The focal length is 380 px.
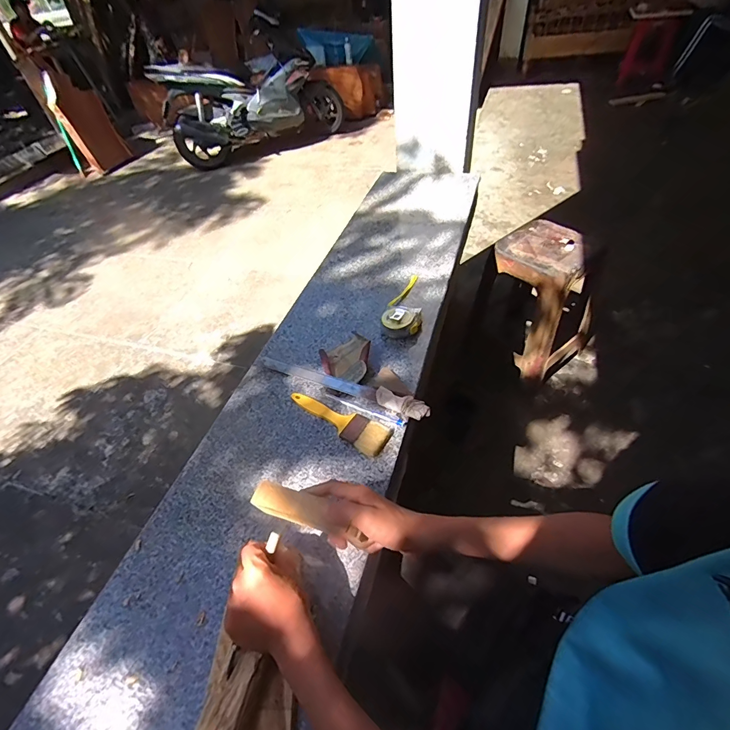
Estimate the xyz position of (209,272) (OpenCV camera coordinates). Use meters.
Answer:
(-0.971, -0.576, 2.394)

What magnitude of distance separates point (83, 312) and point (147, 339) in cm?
54.5

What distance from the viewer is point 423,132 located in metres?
1.102

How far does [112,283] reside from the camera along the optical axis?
2.375m

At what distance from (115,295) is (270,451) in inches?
88.55

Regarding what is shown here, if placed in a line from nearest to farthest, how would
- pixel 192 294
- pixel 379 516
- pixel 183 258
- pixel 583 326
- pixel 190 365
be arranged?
pixel 379 516, pixel 583 326, pixel 190 365, pixel 192 294, pixel 183 258

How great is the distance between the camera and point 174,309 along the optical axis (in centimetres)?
216.9

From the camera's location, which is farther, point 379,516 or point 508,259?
point 508,259

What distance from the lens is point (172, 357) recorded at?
1912mm

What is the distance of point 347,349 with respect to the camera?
2.252 ft

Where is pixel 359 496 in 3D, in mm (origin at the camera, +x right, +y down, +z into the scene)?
(-6, 136, 395)

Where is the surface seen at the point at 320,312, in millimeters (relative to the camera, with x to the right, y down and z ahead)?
(-88, -105, 770)

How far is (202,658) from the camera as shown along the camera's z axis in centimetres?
41.1

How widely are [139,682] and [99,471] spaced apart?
1.397 meters

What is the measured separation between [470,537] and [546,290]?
935 mm

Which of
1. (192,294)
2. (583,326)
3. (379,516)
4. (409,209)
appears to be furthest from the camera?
(192,294)

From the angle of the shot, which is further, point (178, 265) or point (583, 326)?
point (178, 265)

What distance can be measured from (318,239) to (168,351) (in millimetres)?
1091

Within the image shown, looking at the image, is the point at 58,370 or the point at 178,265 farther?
the point at 178,265

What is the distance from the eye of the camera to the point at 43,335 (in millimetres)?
2075

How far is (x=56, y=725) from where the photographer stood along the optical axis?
385mm

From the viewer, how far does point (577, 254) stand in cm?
111.6

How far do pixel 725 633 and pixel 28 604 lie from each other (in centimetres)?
172.1
